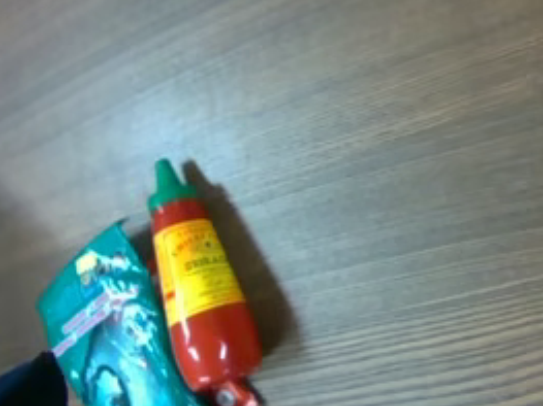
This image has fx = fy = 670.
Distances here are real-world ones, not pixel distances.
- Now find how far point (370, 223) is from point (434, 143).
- 77 millimetres
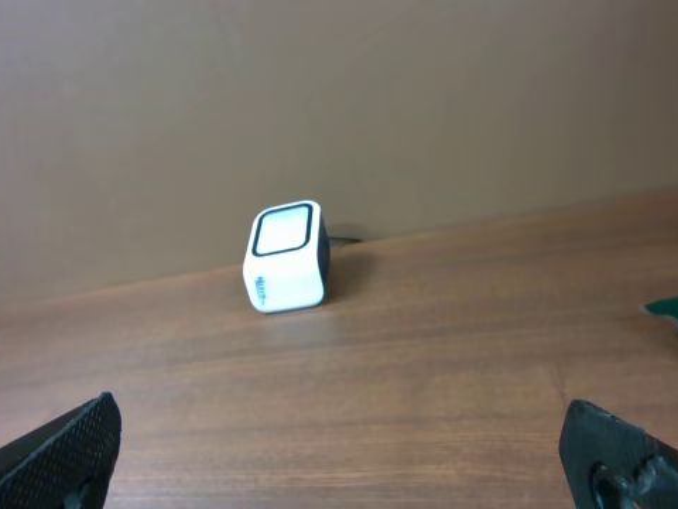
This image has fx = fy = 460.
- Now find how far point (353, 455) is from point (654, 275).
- 320 millimetres
